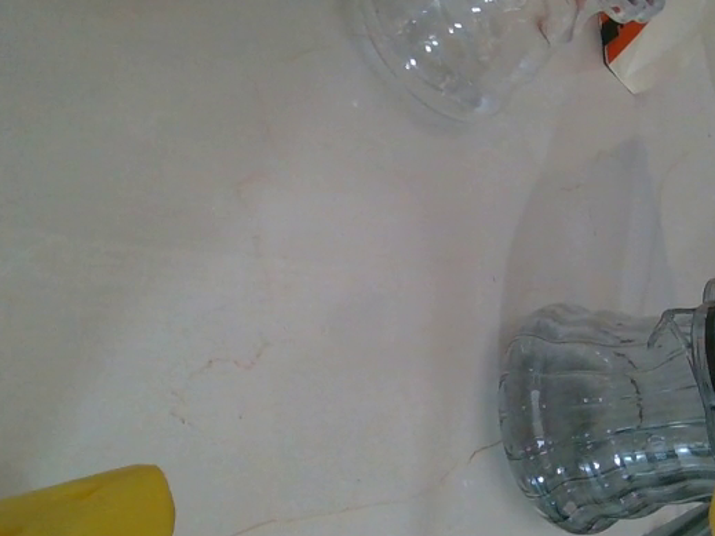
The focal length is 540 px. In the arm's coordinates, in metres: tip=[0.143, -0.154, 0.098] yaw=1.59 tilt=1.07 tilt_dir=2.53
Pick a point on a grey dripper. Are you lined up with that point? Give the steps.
Grey dripper: pixel (612, 423)
Spot straight below the gripper: (208, 490)
Offset right in the image ≈ 0.130 m
Offset up in the image ≈ 0.023 m
Image right, in the arm's axes = (cos(yaw), sin(yaw)) = (cos(1.59), sin(1.59)) = (-0.019, 1.000)
Image up, in the arm's axes = (-sin(yaw), cos(yaw)) = (-1.000, -0.019)
Move = offset right * image right + offset up * image up = 0.130 * (-0.019, 1.000) + 0.023 * (-1.000, -0.019) = (-0.025, 0.130) m
Goal = tip + move = (0.143, -0.154) + (-0.025, 0.130) = (0.118, -0.024) m
Distance to move = sqrt((-0.025)^2 + 0.130^2) = 0.132 m
Lined up (within 0.02 m)? 0.132 >= 0.02, so no
